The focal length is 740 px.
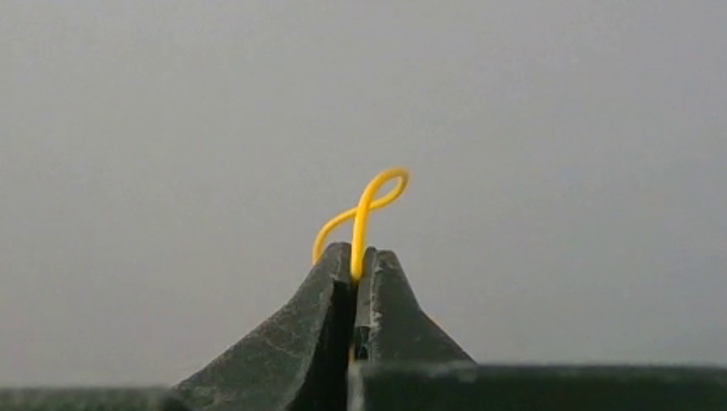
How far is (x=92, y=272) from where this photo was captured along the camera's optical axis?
51.9cm

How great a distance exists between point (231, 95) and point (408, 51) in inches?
4.25

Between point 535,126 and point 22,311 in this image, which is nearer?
point 535,126

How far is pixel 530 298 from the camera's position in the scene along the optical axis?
528 mm

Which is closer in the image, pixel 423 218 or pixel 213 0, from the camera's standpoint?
pixel 213 0

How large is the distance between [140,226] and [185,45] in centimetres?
13.7

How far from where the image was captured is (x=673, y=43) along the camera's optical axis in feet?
1.34

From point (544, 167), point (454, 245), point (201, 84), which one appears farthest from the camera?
point (454, 245)

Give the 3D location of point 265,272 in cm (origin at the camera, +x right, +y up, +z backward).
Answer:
(-6.7, -4.6, -51.8)

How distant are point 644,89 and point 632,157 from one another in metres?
0.05

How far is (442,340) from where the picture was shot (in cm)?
9.8

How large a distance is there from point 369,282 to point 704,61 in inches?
14.37

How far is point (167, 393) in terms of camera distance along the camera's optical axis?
0.04m

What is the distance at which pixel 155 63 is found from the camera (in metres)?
0.43

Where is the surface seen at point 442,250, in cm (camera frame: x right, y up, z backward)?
(5.4, -3.0, -50.4)

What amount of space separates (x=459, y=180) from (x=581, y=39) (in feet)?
0.38

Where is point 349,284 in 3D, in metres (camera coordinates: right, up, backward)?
(-0.002, -0.013, -0.123)

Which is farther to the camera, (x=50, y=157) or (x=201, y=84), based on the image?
(x=50, y=157)

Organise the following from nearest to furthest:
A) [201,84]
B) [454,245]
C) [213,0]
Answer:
[213,0]
[201,84]
[454,245]

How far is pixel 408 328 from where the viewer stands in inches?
3.95

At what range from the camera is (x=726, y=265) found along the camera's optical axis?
0.51 m

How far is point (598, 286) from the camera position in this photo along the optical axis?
52.0 cm
